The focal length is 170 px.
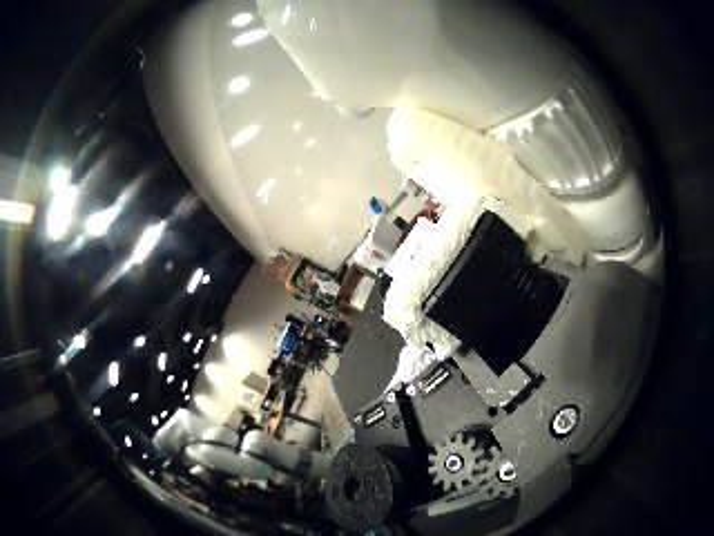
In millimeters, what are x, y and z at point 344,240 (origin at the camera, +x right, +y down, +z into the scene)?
(-87, -224, 1534)

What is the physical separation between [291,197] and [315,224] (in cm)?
33.3

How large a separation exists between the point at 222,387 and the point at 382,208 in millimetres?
6891

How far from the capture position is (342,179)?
92.9 centimetres

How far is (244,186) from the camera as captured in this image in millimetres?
1396

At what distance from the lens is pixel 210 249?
3577 mm

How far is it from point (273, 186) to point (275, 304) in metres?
5.213

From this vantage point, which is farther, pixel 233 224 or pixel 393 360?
pixel 233 224

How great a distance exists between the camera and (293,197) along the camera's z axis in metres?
1.281

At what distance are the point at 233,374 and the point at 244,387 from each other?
574mm

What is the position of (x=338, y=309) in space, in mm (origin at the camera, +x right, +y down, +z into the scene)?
(-158, 441, 1613)

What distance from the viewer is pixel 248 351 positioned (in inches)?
180.60

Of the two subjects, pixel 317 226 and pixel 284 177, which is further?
pixel 317 226

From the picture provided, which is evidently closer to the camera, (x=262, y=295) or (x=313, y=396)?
(x=313, y=396)

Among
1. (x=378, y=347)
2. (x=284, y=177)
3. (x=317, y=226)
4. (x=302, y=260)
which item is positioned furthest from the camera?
(x=302, y=260)

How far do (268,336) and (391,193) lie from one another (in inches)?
230.68

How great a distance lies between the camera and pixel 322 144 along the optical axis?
0.754 m

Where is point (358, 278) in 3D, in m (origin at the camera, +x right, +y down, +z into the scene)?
(0.039, 0.136, 1.664)

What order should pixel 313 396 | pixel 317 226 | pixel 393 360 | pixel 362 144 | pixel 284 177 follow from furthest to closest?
pixel 313 396
pixel 317 226
pixel 284 177
pixel 362 144
pixel 393 360

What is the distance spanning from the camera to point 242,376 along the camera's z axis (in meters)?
4.134

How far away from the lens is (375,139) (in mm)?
631

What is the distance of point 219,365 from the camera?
159.74 inches

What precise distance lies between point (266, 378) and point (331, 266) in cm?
465.8
